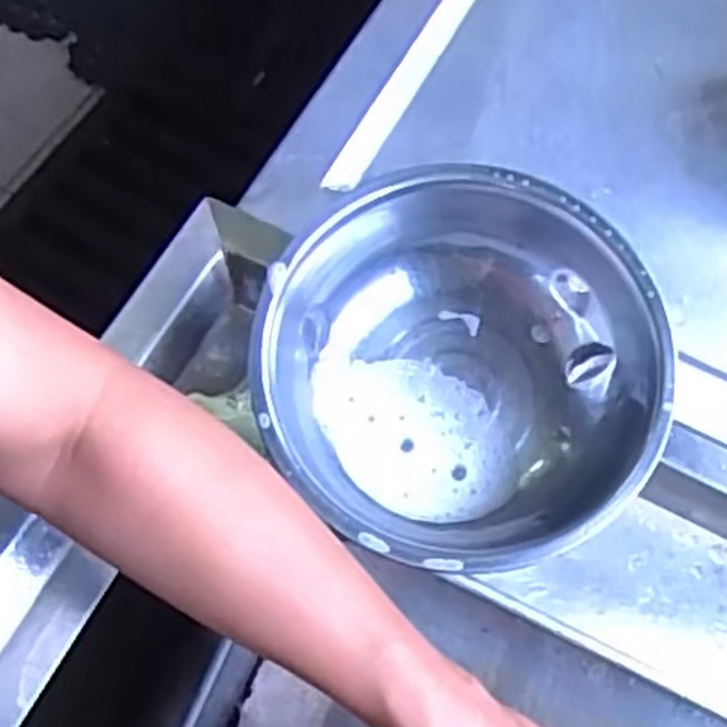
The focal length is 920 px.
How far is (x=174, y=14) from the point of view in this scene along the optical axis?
1.719 metres

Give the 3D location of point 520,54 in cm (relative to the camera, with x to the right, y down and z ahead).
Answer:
(12.3, -23.9, 70.3)

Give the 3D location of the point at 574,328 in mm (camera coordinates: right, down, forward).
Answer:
(132, -22, 560)

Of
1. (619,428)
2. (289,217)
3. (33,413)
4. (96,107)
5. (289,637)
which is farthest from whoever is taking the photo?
(96,107)

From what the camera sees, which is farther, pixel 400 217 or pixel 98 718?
pixel 98 718

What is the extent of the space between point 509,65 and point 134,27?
3.887ft

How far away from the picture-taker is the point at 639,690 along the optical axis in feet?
1.589

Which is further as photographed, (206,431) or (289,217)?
(289,217)

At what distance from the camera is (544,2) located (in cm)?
72.3

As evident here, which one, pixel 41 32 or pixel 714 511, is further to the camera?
pixel 41 32

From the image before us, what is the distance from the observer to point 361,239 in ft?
1.787

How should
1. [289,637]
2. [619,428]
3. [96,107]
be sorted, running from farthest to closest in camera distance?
[96,107]
[619,428]
[289,637]

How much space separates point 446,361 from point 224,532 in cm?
23.8

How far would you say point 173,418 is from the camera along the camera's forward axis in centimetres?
38.5

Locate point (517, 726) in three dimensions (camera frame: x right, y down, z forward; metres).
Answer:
(0.067, 0.156, 0.388)

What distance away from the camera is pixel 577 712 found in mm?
496

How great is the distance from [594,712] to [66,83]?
147.0 cm

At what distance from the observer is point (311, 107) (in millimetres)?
641

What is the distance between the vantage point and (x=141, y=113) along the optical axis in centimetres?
162.3

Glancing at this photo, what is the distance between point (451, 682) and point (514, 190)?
0.278 m

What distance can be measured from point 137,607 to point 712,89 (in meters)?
0.565

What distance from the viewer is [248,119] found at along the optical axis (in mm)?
1630

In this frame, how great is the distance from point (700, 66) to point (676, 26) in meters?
0.037
